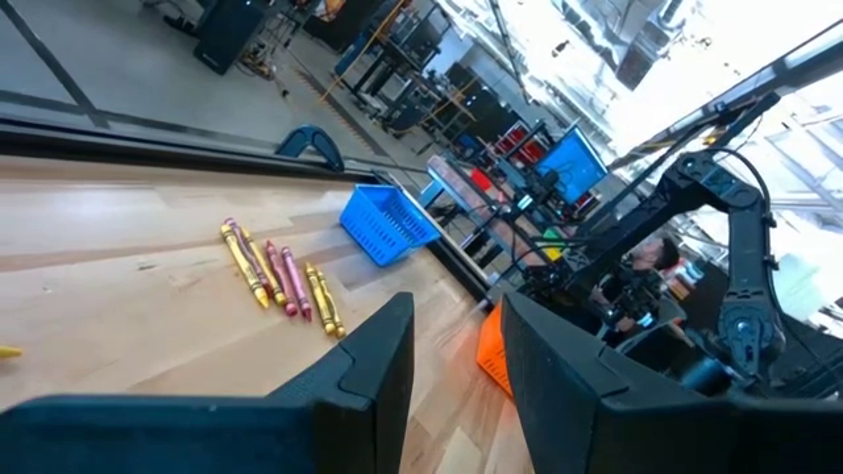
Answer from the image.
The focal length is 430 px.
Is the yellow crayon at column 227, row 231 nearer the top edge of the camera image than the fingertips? yes
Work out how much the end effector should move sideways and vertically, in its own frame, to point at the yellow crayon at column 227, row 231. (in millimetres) left: 187 millimetres and down: 66 millimetres
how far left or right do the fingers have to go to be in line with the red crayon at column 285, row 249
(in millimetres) left: 150 millimetres
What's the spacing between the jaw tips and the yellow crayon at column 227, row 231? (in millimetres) 329 millimetres
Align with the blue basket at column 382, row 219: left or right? left
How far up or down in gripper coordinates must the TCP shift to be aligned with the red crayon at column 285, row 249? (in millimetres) down: 97 millimetres
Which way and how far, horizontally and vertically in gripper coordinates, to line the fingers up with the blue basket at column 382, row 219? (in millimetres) left: 65 millimetres and down: 105 millimetres
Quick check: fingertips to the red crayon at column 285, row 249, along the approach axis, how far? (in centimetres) 29.8 centimetres
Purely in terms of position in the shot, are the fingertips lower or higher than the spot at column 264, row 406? higher
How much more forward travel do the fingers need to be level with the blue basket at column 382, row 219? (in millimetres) 428 millimetres
